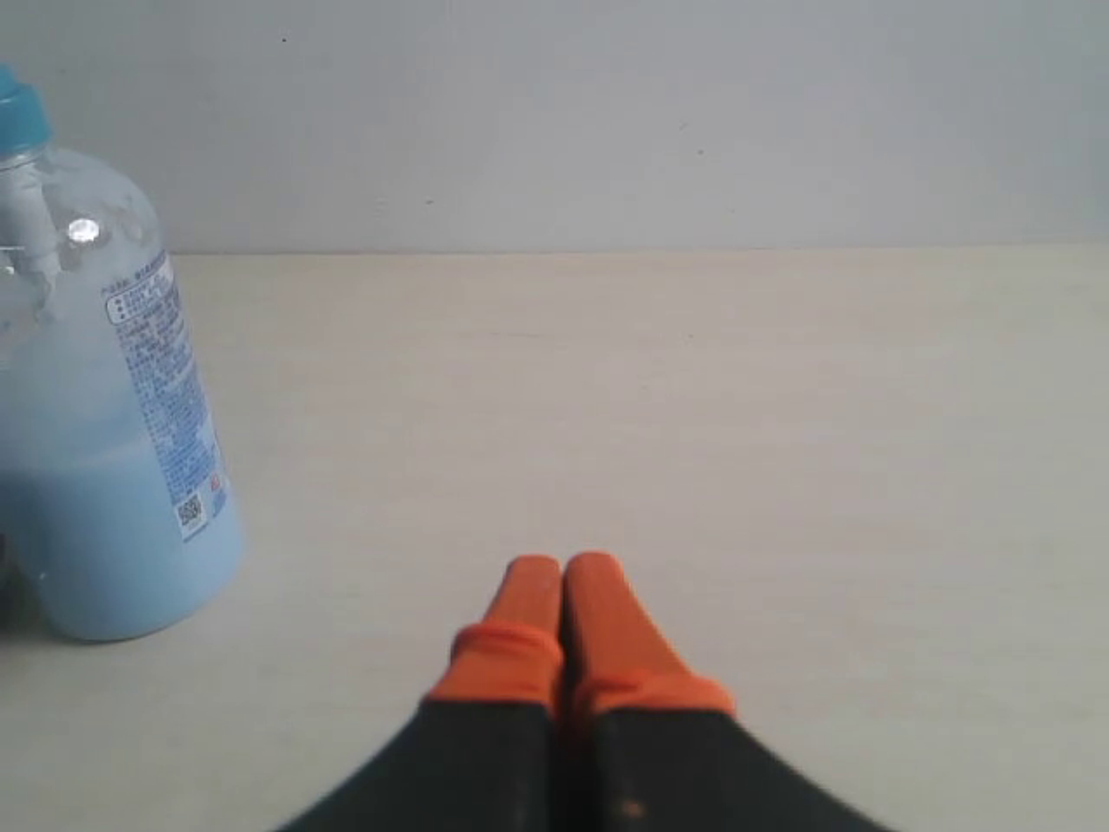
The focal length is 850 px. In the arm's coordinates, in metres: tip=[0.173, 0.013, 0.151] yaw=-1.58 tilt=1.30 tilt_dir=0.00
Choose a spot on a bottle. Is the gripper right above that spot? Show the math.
Bottle: pixel (104, 435)
Spot straight below the gripper: below the picture
Error right in the picture ≈ -0.164 m
Error up in the picture ≈ 0.166 m
Picture right, in the arm's axes = (cos(yaw), sin(yaw)) = (cos(-1.58), sin(-1.58)) = (-0.009, -1.000)
Picture up, in the arm's axes = (-sin(yaw), cos(yaw)) = (1.000, -0.009)
Move = error right × picture right + error up × picture up = -0.164 × (-0.009, -1.000) + 0.166 × (1.000, -0.009) = (0.167, 0.163) m
New position = tip + move = (0.173, 0.013) + (0.167, 0.163) = (0.340, 0.176) m
Length of the move = √(0.167² + 0.163²) = 0.233 m
Lined up (within 0.02 m)? 0.233 ≥ 0.02, so no
